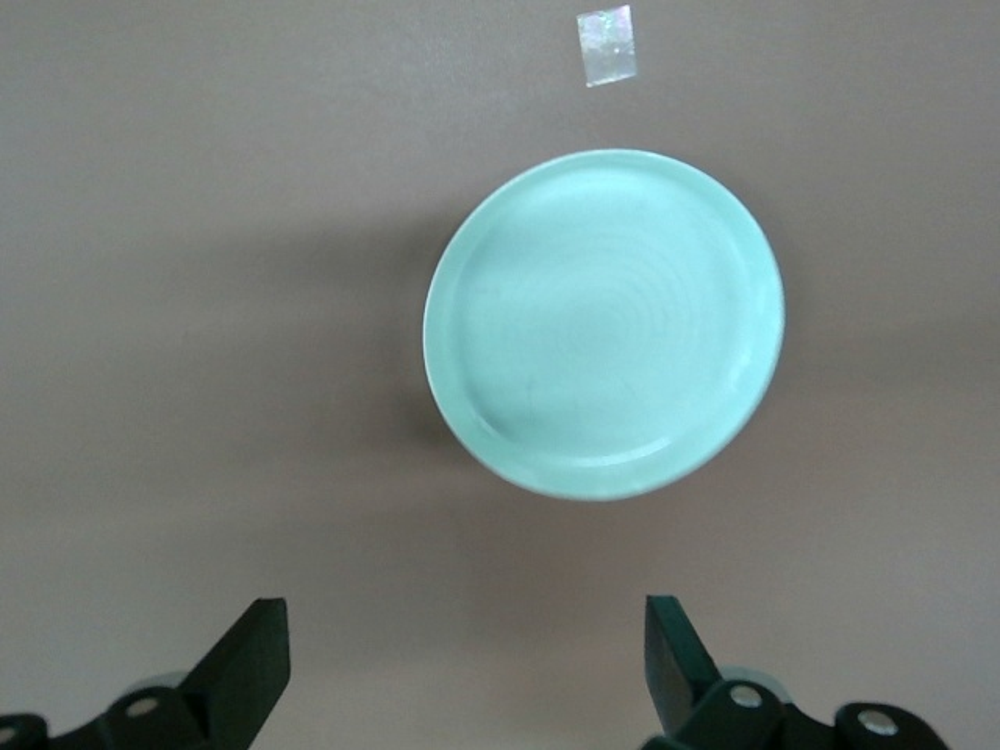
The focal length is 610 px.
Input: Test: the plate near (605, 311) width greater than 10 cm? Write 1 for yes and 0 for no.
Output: 1
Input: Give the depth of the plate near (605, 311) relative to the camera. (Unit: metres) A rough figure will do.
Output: Its depth is about 0.32 m.
